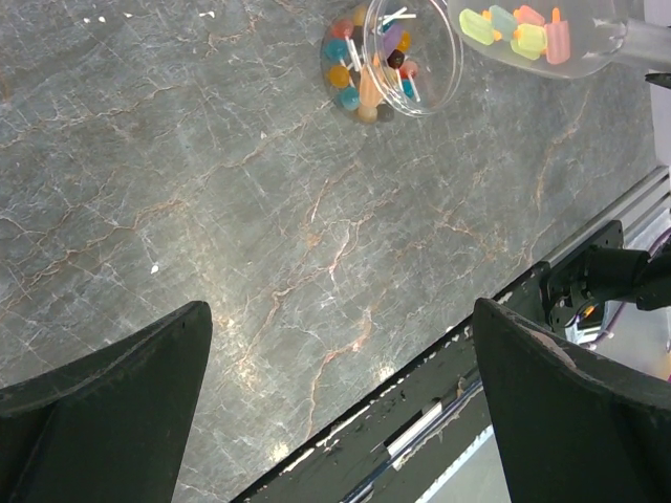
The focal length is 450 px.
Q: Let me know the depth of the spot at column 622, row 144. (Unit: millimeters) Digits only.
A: 602
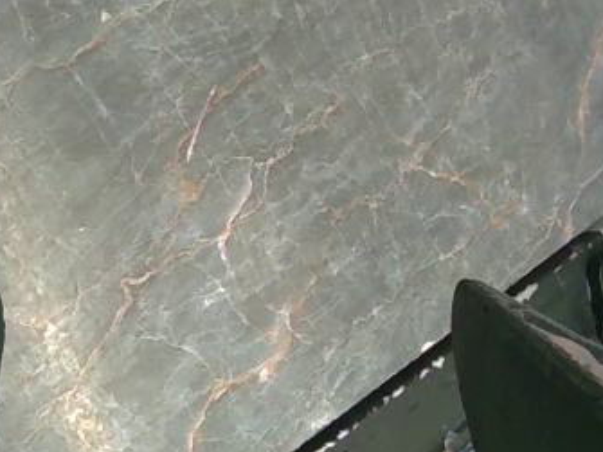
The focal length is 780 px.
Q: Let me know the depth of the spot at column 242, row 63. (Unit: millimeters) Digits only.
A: 334
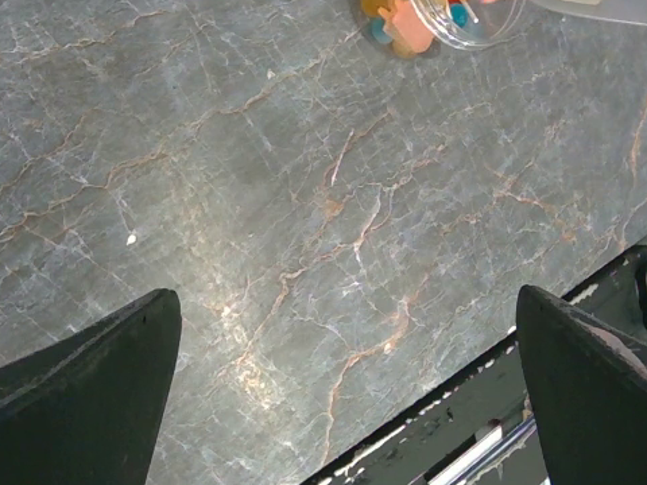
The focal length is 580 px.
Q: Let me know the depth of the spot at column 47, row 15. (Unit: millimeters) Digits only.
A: 241
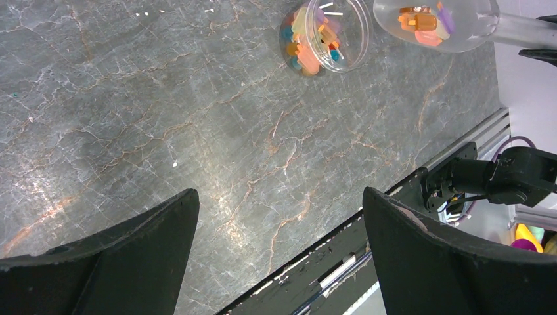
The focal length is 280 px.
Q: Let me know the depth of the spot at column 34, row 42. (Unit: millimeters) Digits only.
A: 202
